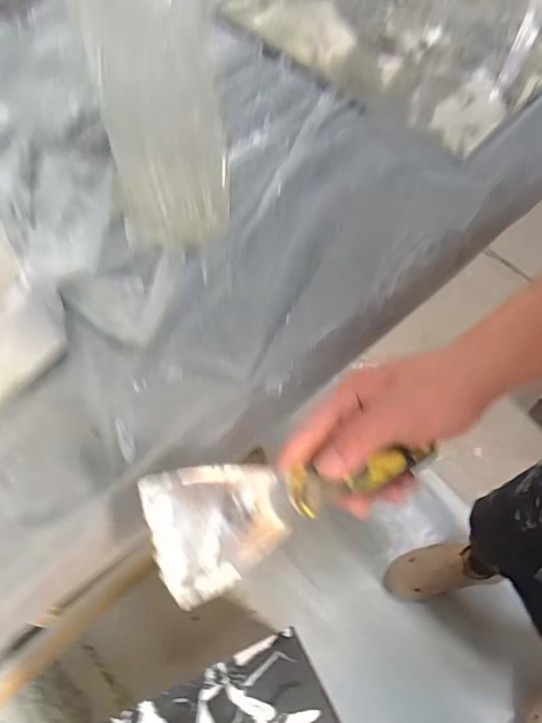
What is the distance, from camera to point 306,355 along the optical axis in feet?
1.33

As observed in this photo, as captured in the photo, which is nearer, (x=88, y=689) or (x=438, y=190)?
(x=438, y=190)

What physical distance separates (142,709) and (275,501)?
481 mm

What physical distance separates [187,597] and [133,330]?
0.19 metres

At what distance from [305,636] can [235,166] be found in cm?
98.3

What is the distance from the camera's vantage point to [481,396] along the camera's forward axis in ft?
1.15

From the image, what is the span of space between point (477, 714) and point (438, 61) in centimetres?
111.9

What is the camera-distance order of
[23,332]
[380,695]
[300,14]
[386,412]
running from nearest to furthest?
[386,412] < [23,332] < [300,14] < [380,695]

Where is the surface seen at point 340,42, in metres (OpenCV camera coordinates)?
(0.060, -0.250, 0.556)

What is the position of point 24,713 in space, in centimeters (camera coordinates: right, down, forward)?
(-53.4, 76.1, 101.4)

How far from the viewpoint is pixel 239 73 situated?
570 mm

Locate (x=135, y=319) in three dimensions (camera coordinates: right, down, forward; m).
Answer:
(-0.097, -0.020, 0.415)

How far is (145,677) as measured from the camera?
1.07 m

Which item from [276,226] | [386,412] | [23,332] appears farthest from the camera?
[276,226]

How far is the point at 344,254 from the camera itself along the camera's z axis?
18.01 inches

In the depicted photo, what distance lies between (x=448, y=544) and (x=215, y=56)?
3.227 ft

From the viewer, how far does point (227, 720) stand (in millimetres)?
585

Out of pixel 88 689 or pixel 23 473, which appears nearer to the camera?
pixel 23 473

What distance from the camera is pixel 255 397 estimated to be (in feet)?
1.30

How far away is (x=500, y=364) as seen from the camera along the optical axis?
0.36 metres

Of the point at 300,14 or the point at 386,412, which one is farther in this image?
the point at 300,14

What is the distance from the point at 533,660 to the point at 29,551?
110.4 centimetres

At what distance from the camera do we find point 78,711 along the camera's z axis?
1026 millimetres
